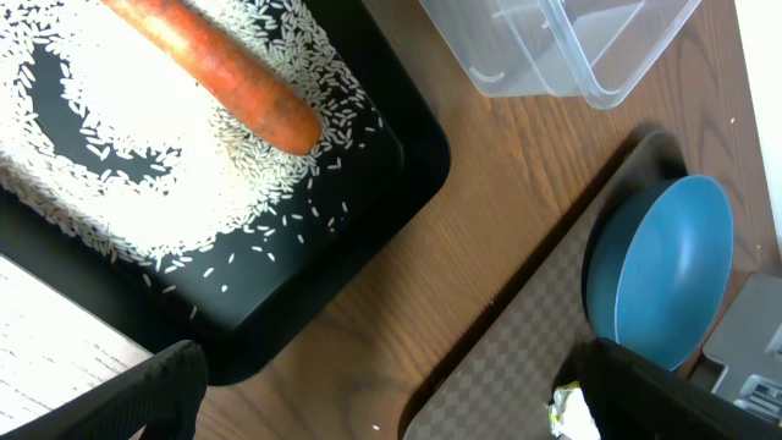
Operator: What move, in millimetres along the camera axes (x right, y down, z forward), would bring the gripper's fingertips exactly to the carrot?
Robot: (-71, -100, 91)
